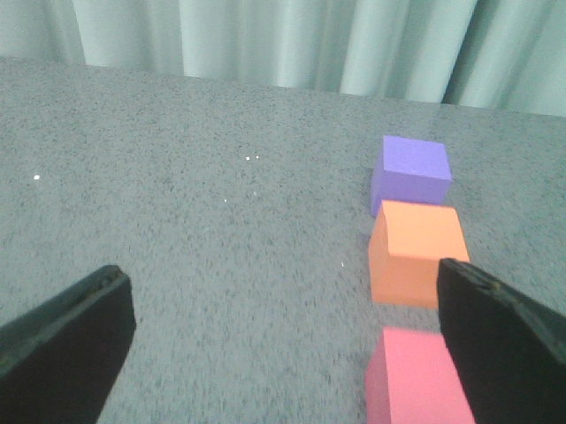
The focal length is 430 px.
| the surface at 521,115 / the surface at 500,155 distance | 12.2 cm |
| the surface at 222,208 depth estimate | 42.9 cm |
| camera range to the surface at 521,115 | 61.3 cm |
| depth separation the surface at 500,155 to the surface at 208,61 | 8.7 cm |
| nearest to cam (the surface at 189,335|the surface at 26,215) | The surface at 189,335 |
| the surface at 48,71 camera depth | 60.9 cm |
